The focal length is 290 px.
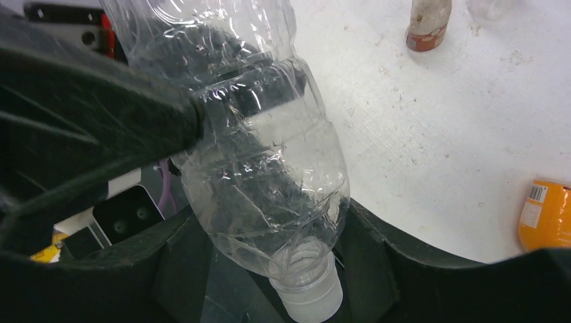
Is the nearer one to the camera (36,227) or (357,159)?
(36,227)

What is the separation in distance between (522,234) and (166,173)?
57.7 cm

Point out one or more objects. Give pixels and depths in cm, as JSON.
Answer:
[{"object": "reddish label", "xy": [424, 42], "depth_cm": 40.3}, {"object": "orange bottle", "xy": [545, 214], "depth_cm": 33.1}]

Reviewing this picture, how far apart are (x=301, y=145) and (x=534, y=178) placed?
1.401 ft

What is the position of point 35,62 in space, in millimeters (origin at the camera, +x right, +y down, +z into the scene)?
(-64, -26, 75)

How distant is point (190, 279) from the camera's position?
10.1 centimetres

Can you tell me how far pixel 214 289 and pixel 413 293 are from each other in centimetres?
50.1

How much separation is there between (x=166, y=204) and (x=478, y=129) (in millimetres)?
524

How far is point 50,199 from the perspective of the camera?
0.325 ft

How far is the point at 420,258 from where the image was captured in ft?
0.22

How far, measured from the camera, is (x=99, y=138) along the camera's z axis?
0.08 m

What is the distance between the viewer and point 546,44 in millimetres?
387

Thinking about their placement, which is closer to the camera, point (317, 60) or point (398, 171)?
point (398, 171)

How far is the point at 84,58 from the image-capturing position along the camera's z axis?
77 millimetres

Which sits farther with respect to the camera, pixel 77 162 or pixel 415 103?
pixel 415 103

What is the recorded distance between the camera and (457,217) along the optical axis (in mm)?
408

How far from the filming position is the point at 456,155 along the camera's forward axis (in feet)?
1.36

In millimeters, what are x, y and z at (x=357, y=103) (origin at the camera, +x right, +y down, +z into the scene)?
(119, -93, 468)
